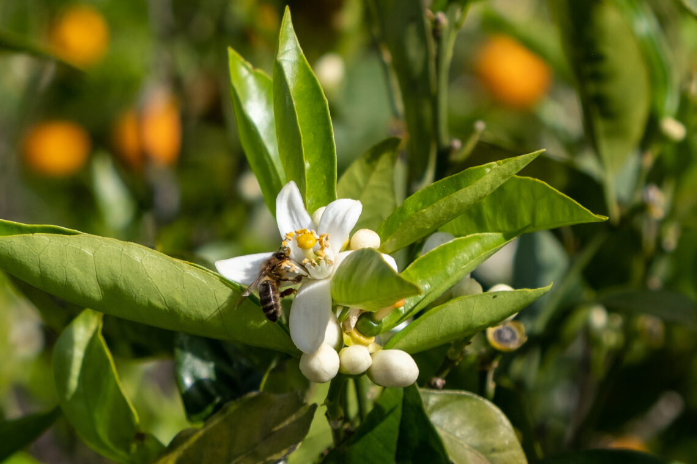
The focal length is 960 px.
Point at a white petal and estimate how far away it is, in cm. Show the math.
Pixel: (311, 314)
Edges: (303, 352), (317, 280)
Apparent size = sqrt((317 - 303)**2 + (352 - 280)**2) = 73 px
Physical size ~ 1.3 cm
Depth = focal length * physical size / apparent size = 960 * 1.3 / 73 = 17.1 cm
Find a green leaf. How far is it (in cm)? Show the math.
Pixel: (302, 123)
Edges: (285, 8), (319, 206)
Apparent size = sqrt((319 - 285)**2 + (206 - 8)**2) = 201 px
Physical size ~ 3.8 cm
Depth = focal length * physical size / apparent size = 960 * 3.8 / 201 = 18.1 cm
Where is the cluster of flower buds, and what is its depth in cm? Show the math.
Pixel: (358, 345)
Edges: (357, 232), (359, 373)
Apparent size = sqrt((359 - 357)**2 + (373 - 232)**2) = 141 px
Physical size ~ 2.5 cm
Depth = focal length * physical size / apparent size = 960 * 2.5 / 141 = 17.0 cm
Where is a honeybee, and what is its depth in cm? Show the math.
Pixel: (274, 282)
Edges: (263, 313), (289, 248)
Apparent size = sqrt((289 - 263)**2 + (313 - 248)**2) = 70 px
Physical size ~ 1.3 cm
Depth = focal length * physical size / apparent size = 960 * 1.3 / 70 = 17.8 cm
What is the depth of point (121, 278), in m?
0.168
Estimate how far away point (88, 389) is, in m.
0.203
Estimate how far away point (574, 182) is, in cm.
25.4
